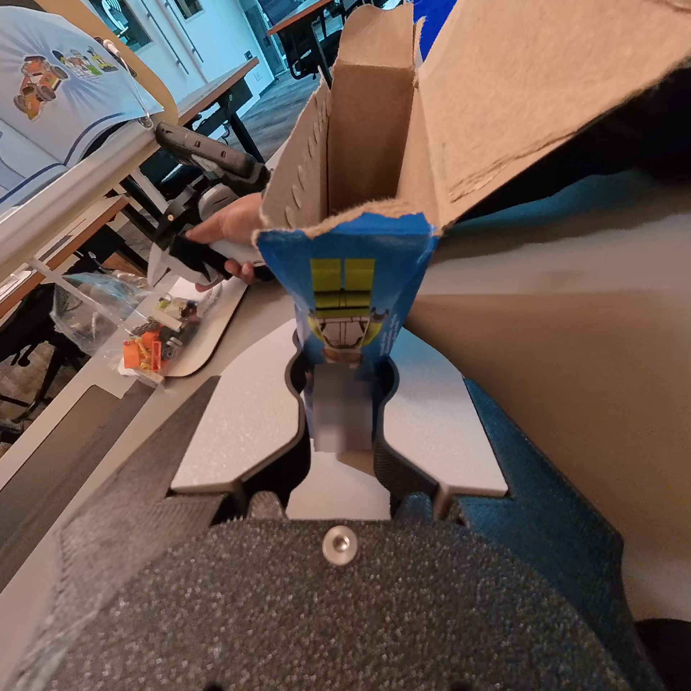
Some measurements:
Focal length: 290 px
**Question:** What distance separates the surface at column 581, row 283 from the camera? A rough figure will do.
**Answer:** Around 20 cm

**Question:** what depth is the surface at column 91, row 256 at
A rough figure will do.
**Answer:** Around 126 cm

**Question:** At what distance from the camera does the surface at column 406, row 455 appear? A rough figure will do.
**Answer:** Around 7 cm

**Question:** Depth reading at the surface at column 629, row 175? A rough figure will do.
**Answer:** Around 24 cm

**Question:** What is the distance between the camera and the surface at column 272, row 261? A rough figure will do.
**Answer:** Around 6 cm

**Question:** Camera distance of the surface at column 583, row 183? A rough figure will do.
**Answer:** Around 25 cm

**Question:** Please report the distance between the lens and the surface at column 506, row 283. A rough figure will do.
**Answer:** Around 23 cm

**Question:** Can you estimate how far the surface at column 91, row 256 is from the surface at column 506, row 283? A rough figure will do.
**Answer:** Around 165 cm

